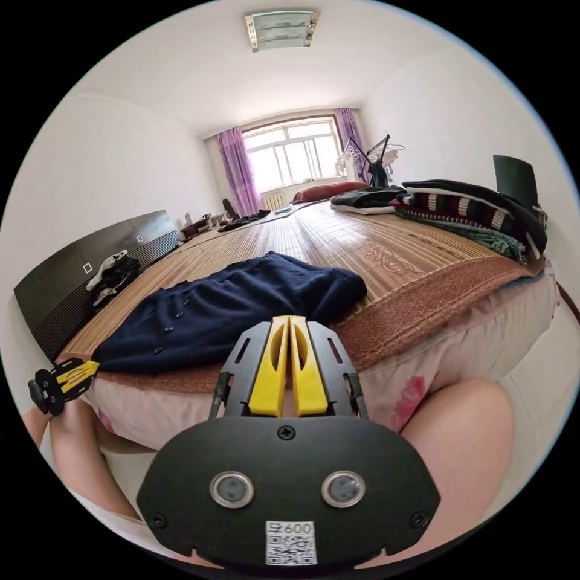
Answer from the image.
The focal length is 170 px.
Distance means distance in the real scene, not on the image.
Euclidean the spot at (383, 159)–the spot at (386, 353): 3.98 metres
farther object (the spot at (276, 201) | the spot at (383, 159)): the spot at (276, 201)
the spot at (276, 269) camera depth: 0.37 metres
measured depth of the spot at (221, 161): 3.78 metres
